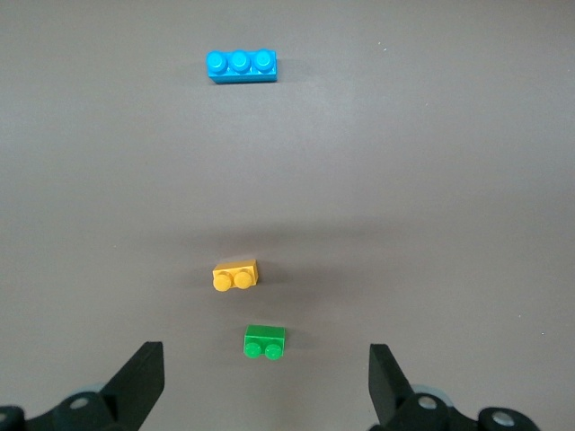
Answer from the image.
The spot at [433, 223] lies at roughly 0.548 metres from the camera.
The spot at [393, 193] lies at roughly 0.540 metres from the camera.
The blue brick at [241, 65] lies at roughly 0.455 metres from the camera.
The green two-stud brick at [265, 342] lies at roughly 0.539 metres from the camera.
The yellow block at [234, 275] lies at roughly 0.526 metres from the camera.
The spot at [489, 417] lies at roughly 0.098 metres from the camera.
